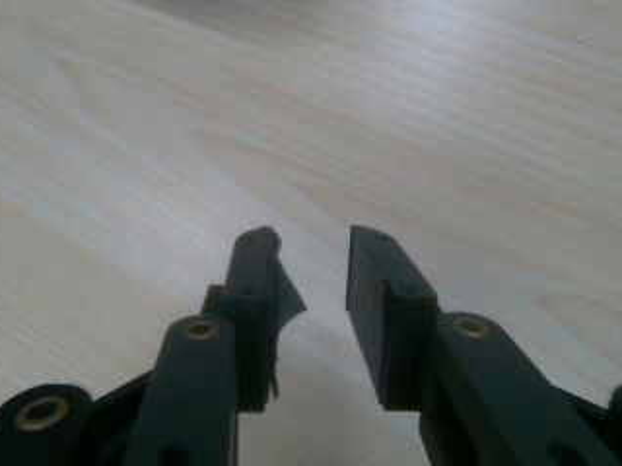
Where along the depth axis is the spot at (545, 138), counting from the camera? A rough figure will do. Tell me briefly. Depth: 18 centimeters.
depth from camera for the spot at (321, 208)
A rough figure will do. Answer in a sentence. It's 16 centimeters away.
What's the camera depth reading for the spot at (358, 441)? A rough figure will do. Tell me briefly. Somewhere near 13 centimeters.
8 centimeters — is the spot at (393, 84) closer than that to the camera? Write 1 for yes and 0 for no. 0
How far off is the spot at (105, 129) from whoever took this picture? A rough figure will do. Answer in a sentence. I'd estimate 17 centimeters.
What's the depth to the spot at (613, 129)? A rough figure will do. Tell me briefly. About 18 centimeters.
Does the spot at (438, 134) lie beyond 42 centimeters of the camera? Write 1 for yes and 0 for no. 0
